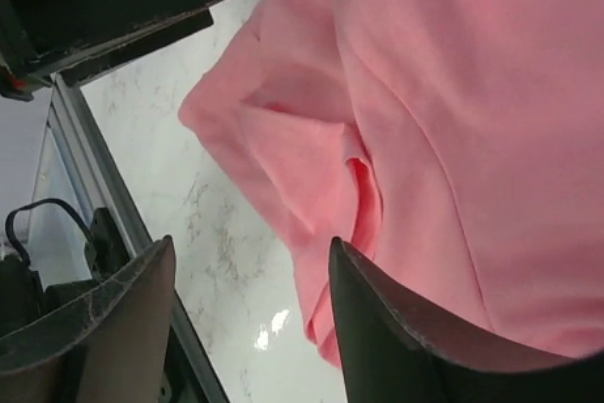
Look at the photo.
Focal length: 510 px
Q: what sideways move puts the gripper in line with the pink cloth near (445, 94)?
1) 6.8cm to the left
2) 6.8cm to the right
A: 2)
Q: would 10cm of forward travel leave the gripper short of the pink cloth
1) No
2) Yes
A: 1)
